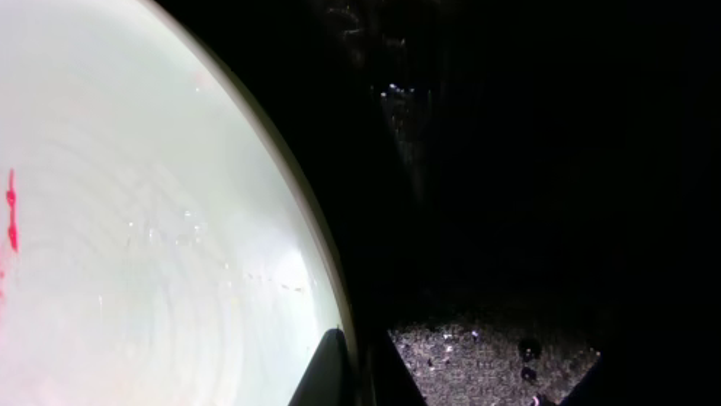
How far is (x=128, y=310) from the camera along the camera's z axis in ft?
0.394

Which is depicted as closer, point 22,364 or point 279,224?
point 279,224

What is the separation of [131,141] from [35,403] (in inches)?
3.88

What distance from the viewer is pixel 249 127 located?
0.095m

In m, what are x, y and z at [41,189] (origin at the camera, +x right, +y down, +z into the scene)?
(-0.081, -0.003, 0.116)

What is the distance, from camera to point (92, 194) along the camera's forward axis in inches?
4.40

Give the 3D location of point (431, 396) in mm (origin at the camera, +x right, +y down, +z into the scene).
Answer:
(16, 43, 107)

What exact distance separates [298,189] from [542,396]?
66 mm

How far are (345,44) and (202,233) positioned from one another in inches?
2.10

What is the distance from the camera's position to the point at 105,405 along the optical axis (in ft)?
0.440

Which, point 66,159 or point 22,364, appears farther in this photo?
point 22,364

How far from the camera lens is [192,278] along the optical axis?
111 millimetres

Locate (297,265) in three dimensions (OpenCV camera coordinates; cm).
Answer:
(-1.4, 1.3, 10.2)

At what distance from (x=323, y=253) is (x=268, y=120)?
1.17 inches

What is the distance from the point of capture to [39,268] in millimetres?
125

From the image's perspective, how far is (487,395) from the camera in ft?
0.338

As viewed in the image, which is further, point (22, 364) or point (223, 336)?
point (22, 364)

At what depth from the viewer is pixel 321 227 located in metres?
0.098

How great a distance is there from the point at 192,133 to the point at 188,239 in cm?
2.5

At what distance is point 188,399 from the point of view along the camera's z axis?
0.123 metres

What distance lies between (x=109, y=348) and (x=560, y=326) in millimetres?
114
